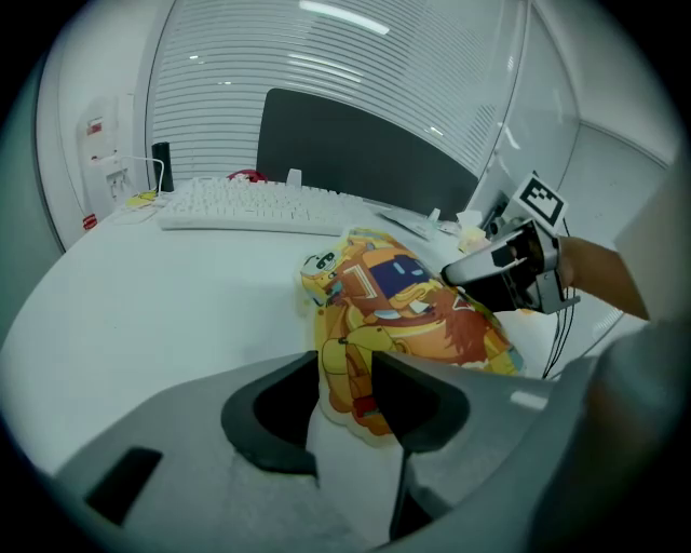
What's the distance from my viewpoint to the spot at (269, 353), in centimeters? Roughly 10.4 centimeters from the viewpoint.
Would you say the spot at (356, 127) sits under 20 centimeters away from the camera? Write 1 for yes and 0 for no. 0
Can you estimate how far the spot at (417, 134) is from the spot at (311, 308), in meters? Straight line: 0.634 meters.
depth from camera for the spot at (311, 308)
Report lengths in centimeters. Approximately 14.5 centimeters.
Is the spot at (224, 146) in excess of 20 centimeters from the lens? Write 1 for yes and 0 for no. 1
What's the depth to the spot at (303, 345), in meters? Somewhere near 0.117 meters.
